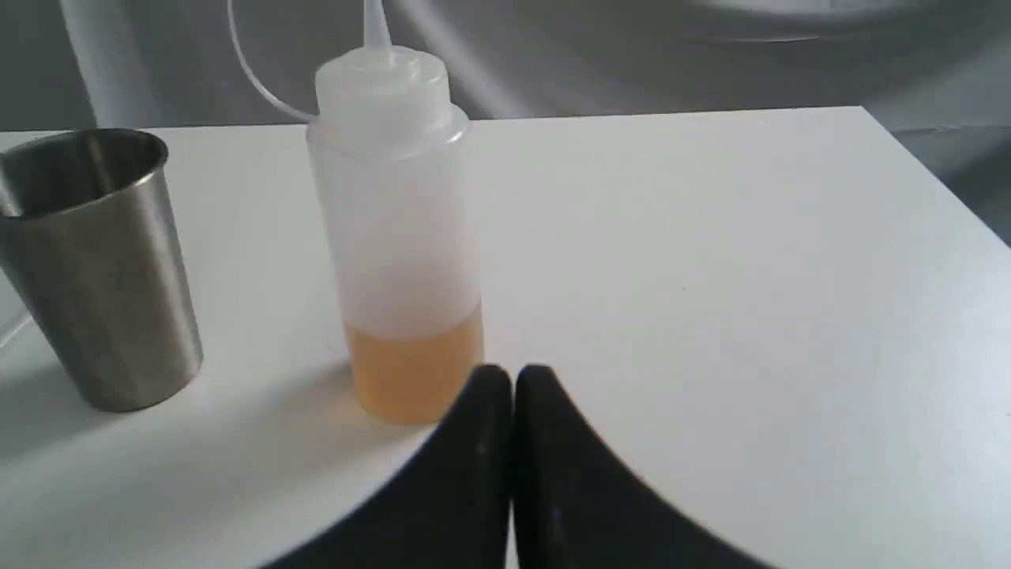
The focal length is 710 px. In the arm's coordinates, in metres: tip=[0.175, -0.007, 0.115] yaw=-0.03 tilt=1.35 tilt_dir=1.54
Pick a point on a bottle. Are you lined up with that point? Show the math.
Bottle: pixel (398, 238)
Where the gripper would land if lowered vertically: below the image
Error right in the image: about -0.048 m
Error up in the image: about 0.162 m
Image right, in the arm's axes = (cos(yaw), sin(yaw)) = (cos(-0.03), sin(-0.03)) = (1.000, -0.030)
Image up, in the arm's axes = (-sin(yaw), cos(yaw)) = (0.030, 1.000)
Move = error right * image right + error up * image up = -0.048 * (1.000, -0.030) + 0.162 * (0.030, 1.000) = (-0.043, 0.163) m
Target = tip + move = (0.175, -0.007) + (-0.043, 0.163) = (0.132, 0.156) m
Distance to move = sqrt((-0.043)^2 + 0.163^2) = 0.169 m
Lined up (within 0.02 m)? 0.169 >= 0.02, so no
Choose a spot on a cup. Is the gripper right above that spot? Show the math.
Cup: pixel (99, 268)
Where the gripper would land if lowered vertically: below the image
Error right in the image: about -0.180 m
Error up in the image: about 0.170 m
Image right, in the arm's axes = (cos(yaw), sin(yaw)) = (cos(-0.03), sin(-0.03)) = (1.000, -0.030)
Image up, in the arm's axes = (-sin(yaw), cos(yaw)) = (0.030, 1.000)
Move = error right * image right + error up * image up = -0.180 * (1.000, -0.030) + 0.170 * (0.030, 1.000) = (-0.175, 0.175) m
Target = tip + move = (0.175, -0.007) + (-0.175, 0.175) = (0.000, 0.168) m
Distance to move = sqrt((-0.175)^2 + 0.175^2) = 0.247 m
Lined up (within 0.02 m)? 0.247 >= 0.02, so no
